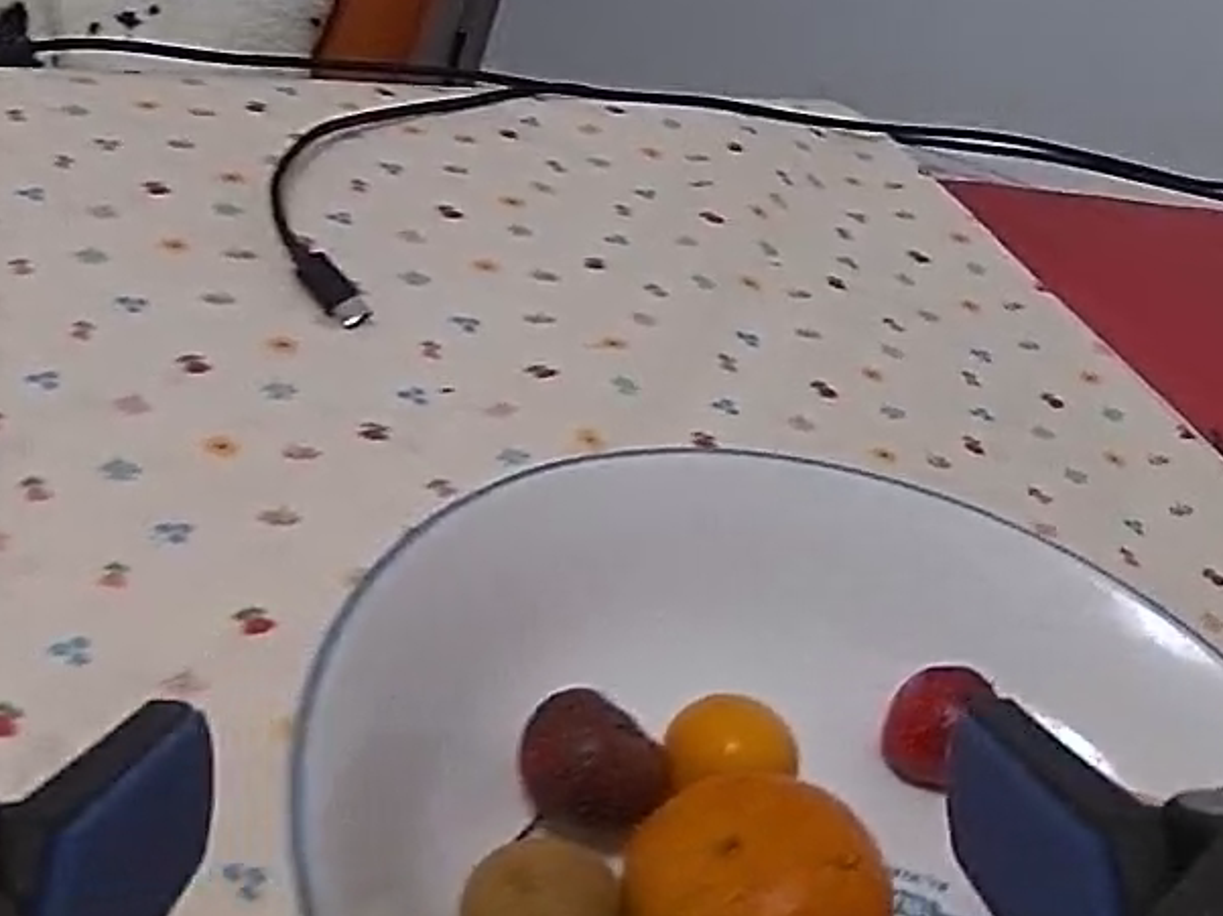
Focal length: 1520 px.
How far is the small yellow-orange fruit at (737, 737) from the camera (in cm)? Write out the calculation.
Real size ≈ 2.3 cm
Edge pixels: (664, 747), (791, 730)
Apparent size = sqrt((791 - 664)^2 + (747 - 730)^2) = 128 px
Depth = focal length * real size / apparent size = 1520 * 2.3 / 128 = 27.3 cm
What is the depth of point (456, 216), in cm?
46.1
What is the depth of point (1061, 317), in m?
0.522
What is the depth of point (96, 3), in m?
0.731
